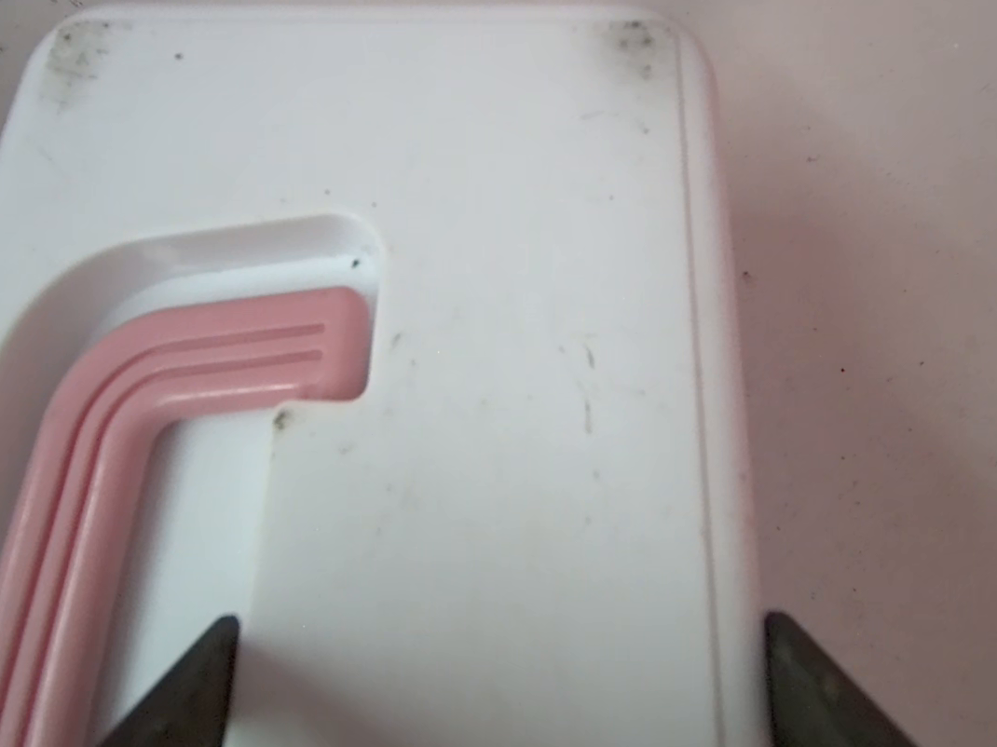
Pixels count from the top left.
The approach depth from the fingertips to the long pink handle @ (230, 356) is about 24 millimetres.
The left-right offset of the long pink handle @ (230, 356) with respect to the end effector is 40 millimetres to the left.
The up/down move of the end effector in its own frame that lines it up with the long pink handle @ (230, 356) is 34 millimetres up.
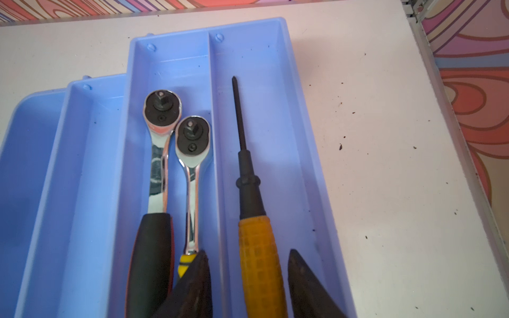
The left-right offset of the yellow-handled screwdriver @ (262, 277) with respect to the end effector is 9 millimetres to the right.
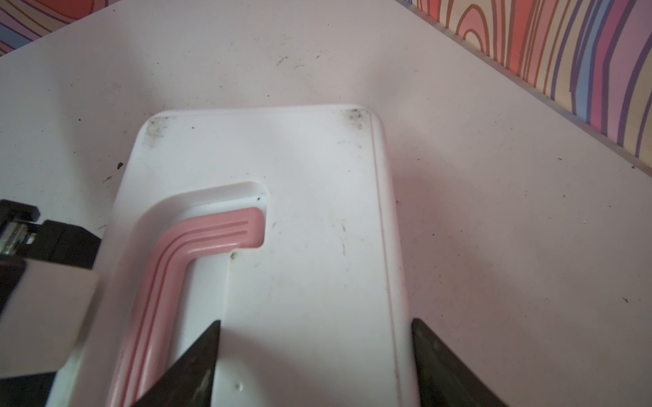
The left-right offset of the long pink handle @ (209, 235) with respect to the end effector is 45 millimetres to the left.
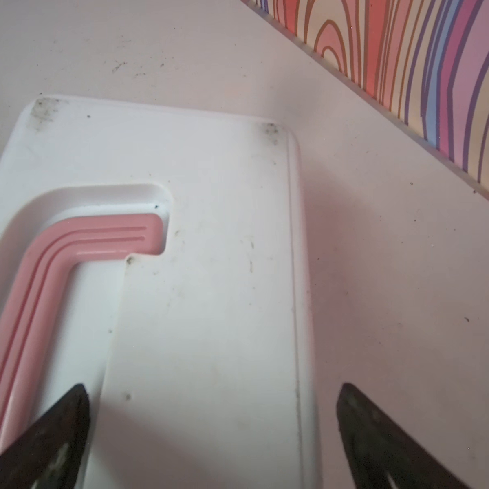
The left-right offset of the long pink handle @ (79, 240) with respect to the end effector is 51 millimetres to the left.
